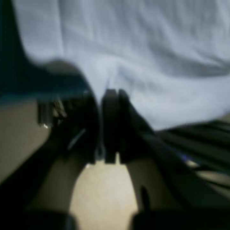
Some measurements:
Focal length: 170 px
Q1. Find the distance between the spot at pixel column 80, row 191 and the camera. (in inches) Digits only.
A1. 40.6

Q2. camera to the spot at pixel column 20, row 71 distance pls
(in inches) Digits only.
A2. 5.0

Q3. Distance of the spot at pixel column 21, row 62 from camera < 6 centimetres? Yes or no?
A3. No

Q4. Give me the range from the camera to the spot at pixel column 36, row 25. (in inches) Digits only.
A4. 4.8

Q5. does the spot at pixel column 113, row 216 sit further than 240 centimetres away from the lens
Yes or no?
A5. No

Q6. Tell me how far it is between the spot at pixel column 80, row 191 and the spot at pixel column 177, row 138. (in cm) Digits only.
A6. 88.7

